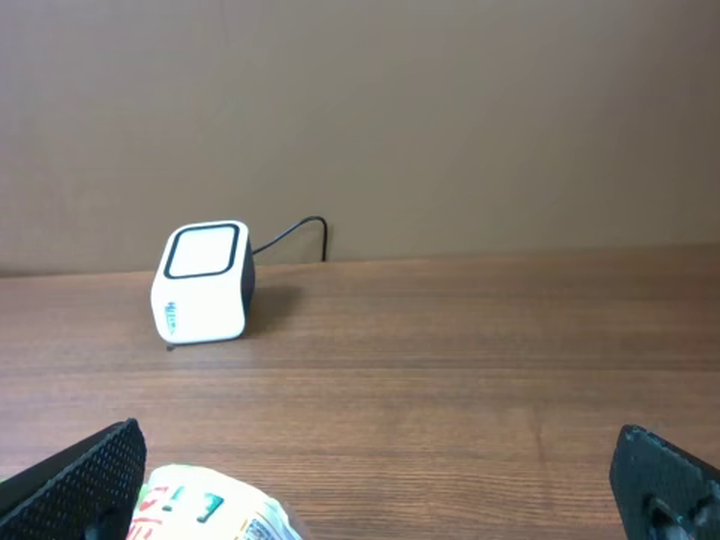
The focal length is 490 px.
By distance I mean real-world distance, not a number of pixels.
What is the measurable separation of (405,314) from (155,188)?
367 millimetres

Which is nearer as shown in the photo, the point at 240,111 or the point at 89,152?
the point at 240,111

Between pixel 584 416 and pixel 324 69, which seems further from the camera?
pixel 324 69

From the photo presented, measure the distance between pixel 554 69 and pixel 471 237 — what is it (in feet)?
0.691

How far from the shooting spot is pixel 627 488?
0.087 meters

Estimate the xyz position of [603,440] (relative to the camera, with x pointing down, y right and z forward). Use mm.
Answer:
(116, 167, 325)

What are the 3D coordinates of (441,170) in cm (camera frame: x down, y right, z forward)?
(-11.9, 9.8, 57.5)

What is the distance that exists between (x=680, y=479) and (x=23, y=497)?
0.094 meters

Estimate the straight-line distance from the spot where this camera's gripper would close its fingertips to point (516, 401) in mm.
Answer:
306

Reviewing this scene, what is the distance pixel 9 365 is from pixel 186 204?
10.27 inches

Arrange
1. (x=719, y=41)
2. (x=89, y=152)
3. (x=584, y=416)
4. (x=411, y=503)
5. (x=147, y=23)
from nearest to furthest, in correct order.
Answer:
(x=411, y=503), (x=584, y=416), (x=719, y=41), (x=147, y=23), (x=89, y=152)

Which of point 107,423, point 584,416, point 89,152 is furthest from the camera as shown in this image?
point 89,152

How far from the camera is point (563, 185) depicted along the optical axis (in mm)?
566

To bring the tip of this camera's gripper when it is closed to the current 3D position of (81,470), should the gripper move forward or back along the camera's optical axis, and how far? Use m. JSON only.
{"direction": "back", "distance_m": 0.018}

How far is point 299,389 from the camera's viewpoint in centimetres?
41.2

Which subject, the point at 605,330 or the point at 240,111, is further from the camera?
the point at 240,111

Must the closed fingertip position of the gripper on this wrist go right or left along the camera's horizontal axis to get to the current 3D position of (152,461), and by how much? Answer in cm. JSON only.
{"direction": "left", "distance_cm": 15.3}

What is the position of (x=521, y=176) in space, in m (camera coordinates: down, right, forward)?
(-0.111, 0.191, 0.568)

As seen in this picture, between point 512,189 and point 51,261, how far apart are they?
2.086 feet

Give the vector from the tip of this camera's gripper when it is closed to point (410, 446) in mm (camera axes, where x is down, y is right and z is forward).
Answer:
(89, 32, 245)

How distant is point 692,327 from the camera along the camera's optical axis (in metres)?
0.428

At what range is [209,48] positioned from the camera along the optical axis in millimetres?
549

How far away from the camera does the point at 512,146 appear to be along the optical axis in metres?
0.553

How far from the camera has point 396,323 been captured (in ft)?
1.609

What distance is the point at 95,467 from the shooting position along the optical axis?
8.1 centimetres

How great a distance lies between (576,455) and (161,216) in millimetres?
558

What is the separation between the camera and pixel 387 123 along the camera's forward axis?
1.838 ft
